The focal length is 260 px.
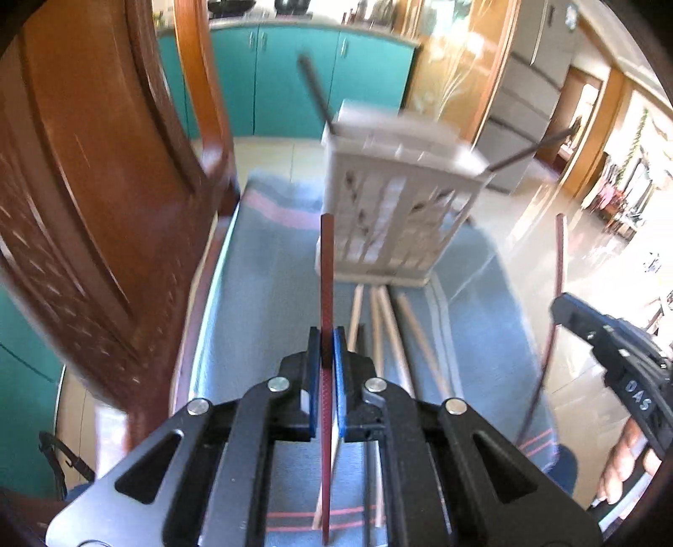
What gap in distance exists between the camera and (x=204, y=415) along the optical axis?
62 mm

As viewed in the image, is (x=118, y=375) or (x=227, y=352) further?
(x=227, y=352)

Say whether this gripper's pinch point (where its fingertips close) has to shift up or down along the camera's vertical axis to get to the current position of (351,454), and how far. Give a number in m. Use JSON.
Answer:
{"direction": "down", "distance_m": 0.115}

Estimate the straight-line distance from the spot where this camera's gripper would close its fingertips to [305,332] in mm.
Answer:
116

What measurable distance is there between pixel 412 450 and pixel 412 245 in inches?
8.18

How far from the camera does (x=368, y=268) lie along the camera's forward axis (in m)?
0.269

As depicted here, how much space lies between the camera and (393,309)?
0.880 feet

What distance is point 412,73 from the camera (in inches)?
43.24

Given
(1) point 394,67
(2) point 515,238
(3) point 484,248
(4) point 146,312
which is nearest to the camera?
(4) point 146,312

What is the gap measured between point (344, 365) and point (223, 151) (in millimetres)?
277

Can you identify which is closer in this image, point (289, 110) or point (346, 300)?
point (346, 300)

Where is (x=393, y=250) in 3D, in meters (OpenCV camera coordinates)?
(0.066, -0.021, 0.243)

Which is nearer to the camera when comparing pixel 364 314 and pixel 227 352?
pixel 227 352

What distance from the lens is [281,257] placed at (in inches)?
11.64

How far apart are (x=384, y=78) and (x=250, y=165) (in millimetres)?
893

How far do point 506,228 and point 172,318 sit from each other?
1.664 meters

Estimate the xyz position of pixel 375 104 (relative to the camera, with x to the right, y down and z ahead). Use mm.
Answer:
(293, -970, 1262)

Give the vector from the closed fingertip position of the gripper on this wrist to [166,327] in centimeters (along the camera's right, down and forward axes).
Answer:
(-10.6, 0.2, 1.7)

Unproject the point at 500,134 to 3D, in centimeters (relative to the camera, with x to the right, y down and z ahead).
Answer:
(109.7, -86.4, 117.6)

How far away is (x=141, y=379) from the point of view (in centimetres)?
11.1

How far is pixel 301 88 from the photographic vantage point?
1.165 meters

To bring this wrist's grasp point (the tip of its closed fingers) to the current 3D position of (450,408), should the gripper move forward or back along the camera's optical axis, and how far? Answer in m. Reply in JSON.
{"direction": "back", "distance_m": 0.067}

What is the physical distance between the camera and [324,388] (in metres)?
0.118

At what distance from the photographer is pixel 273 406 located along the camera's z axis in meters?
0.070

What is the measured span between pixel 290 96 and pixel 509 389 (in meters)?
1.536

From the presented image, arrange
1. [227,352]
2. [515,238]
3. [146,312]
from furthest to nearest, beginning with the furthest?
[515,238], [227,352], [146,312]

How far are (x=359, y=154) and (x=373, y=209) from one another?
0.171 ft
